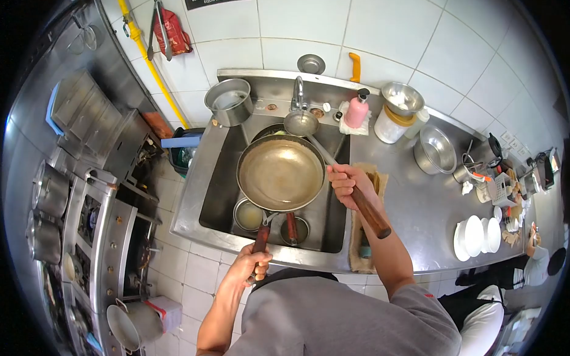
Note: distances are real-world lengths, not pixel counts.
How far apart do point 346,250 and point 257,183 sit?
38.0 centimetres

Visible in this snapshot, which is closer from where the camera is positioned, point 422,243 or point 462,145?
point 422,243

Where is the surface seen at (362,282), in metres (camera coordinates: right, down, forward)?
(0.639, 0.869, 1.287)

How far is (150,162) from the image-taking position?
1.56m

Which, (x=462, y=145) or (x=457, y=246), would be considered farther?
(x=462, y=145)

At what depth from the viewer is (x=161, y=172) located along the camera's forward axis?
1.58 meters

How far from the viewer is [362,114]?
0.68 meters

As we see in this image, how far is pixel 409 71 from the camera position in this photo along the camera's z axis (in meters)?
0.51

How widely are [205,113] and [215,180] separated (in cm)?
73.8

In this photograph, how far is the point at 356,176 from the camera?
0.38 m

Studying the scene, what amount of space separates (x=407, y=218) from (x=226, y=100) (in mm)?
889

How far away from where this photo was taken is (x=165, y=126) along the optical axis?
120.8 centimetres

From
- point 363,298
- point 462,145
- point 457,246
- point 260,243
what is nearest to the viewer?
point 363,298

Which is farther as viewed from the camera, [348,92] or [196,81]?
[196,81]

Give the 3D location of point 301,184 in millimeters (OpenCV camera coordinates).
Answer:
(58, 21, 642)

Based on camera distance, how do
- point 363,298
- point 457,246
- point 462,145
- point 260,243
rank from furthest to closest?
point 462,145 → point 457,246 → point 260,243 → point 363,298

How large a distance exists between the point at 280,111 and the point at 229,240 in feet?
1.92

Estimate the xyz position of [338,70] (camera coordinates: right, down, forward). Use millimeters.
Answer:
(205, -419, 626)

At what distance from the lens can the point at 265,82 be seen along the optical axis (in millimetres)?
774

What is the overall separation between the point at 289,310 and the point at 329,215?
0.67 metres

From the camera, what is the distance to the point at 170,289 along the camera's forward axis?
1.15m

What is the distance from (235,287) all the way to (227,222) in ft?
1.92

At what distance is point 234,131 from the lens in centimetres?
79.6
